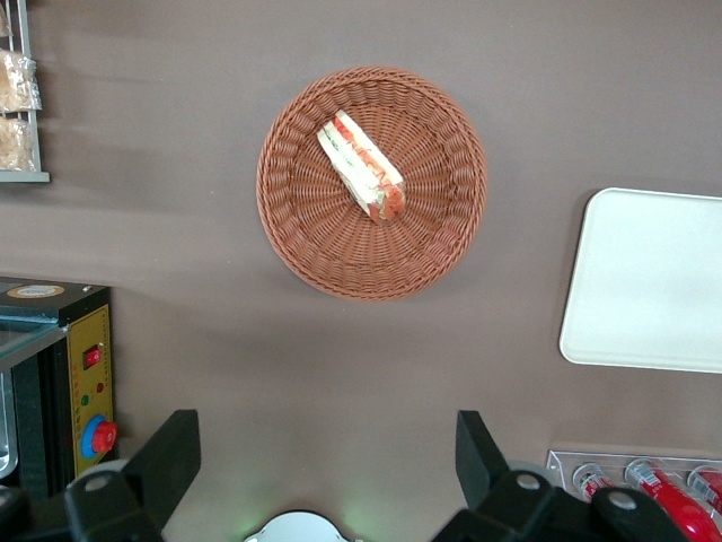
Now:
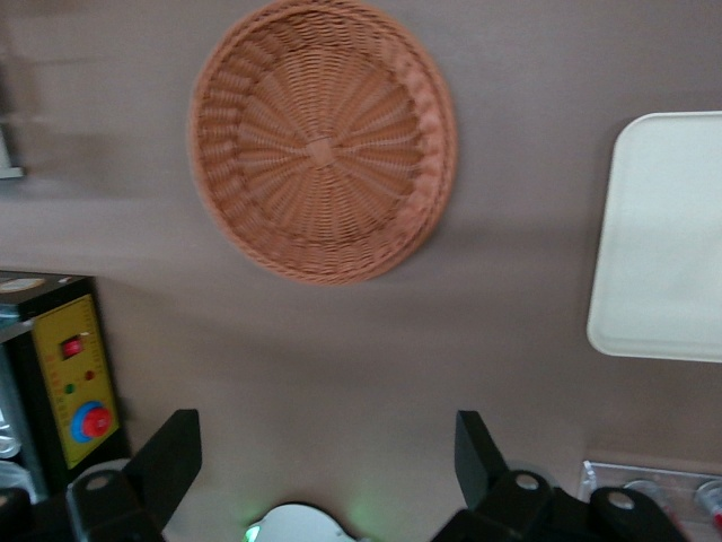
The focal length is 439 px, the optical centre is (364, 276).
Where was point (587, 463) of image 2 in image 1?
[552, 453]
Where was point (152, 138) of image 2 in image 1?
[204, 160]
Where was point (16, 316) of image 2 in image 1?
[56, 322]
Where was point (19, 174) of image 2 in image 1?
[47, 179]
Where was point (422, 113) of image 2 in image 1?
[456, 168]
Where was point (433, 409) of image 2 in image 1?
[434, 412]
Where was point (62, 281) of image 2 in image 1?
[85, 290]
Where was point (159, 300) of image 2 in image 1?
[182, 313]
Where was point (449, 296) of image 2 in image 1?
[457, 315]
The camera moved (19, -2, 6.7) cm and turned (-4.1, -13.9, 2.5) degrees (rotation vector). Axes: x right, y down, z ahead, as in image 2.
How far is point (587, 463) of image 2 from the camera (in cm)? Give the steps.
In image 1: (552, 453)
Lens distortion: small
With the camera's turn undone = (552, 453) rotated by (4.1, 13.9, -2.5) degrees = (696, 429)
Shift in x = 696 - 587 = 109 px
Pixels from centre = 696 - 364 = 332 px
Depth = (focal length × move right - pixels from centre × move ahead) / shift = (439 × 19 - 332 × 6.7) / 109 = (8341 - 2224.4) / 109 = 6116.6 / 109 = 56.1 cm
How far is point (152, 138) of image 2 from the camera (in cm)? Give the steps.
In image 1: (204, 160)
Lens distortion: small
With the camera's turn undone = (204, 160) rotated by (4.1, 13.9, -2.5) degrees = (310, 138)
Shift in x = 310 - 152 = 158 px
Pixels from centre = 310 - 364 = -54 px
Depth = (focal length × move right - pixels from centre × move ahead) / shift = (439 × 19 - (-54) × 6.7) / 158 = (8341 - (-361.8)) / 158 = 8702.8 / 158 = 55.1 cm
